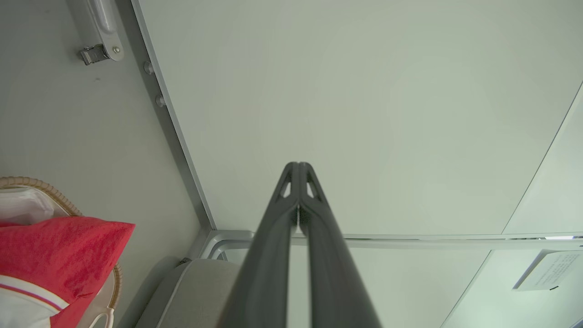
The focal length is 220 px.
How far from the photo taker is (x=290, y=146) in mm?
692

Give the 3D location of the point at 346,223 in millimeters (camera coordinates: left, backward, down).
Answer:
(-206, -844, 262)

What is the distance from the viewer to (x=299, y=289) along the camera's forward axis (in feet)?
3.546

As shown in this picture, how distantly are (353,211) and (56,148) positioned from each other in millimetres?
822

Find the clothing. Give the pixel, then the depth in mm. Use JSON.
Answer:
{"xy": [59, 251], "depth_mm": 273}

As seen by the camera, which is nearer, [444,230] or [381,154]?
[381,154]

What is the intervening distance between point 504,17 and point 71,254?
2.898 feet

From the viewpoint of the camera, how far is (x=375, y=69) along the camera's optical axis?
0.541 meters

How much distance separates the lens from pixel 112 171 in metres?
0.540

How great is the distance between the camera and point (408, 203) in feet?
2.476

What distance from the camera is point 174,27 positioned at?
54.0 cm

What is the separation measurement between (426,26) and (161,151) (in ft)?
2.650

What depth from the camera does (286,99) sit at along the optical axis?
0.613 metres

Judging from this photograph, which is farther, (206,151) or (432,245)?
(432,245)

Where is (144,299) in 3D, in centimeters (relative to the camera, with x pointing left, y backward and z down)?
(43.8, -62.6, 42.8)

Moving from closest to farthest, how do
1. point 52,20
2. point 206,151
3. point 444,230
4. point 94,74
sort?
point 52,20, point 94,74, point 206,151, point 444,230

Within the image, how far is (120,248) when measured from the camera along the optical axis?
0.332 meters

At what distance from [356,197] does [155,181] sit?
0.663 metres
